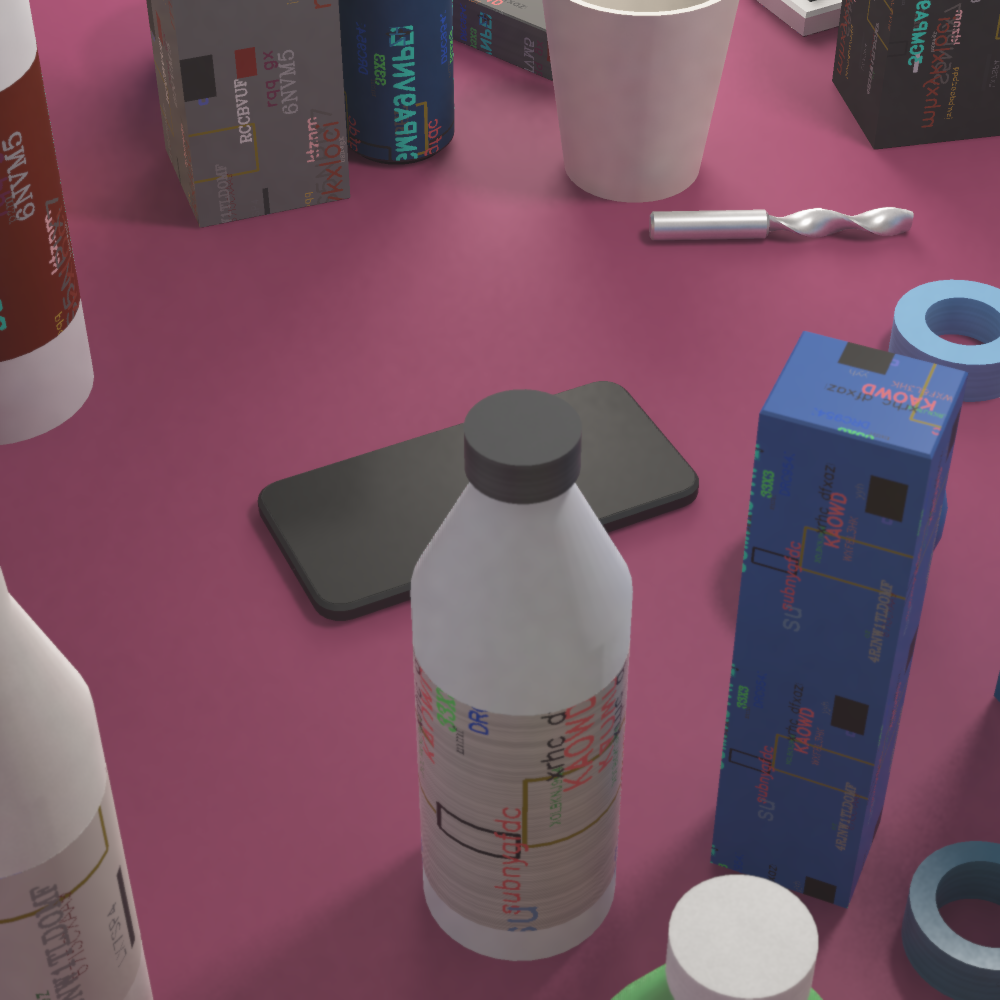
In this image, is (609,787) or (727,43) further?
(727,43)

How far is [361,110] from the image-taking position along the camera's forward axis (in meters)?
0.925

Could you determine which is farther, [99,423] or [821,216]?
[821,216]

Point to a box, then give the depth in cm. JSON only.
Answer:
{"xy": [830, 608], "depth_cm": 55.3}

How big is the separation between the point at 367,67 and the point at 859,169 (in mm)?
231

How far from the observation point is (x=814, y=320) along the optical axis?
85.5 cm

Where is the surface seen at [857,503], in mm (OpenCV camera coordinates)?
(92, 1, 526)

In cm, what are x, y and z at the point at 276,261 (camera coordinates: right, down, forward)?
(-9.7, -10.4, 88.7)

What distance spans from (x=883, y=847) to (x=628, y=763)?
0.087 meters

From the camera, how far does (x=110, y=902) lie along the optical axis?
1.761ft

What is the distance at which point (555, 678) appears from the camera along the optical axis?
53.5cm

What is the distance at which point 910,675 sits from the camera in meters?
0.705

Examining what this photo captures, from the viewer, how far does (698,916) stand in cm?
41.3

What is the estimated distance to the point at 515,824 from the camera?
57.4cm

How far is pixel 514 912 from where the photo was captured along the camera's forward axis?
602mm

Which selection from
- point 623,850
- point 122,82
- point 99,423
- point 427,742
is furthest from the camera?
point 122,82

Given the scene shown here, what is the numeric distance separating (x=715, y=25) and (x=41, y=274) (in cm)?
30.4
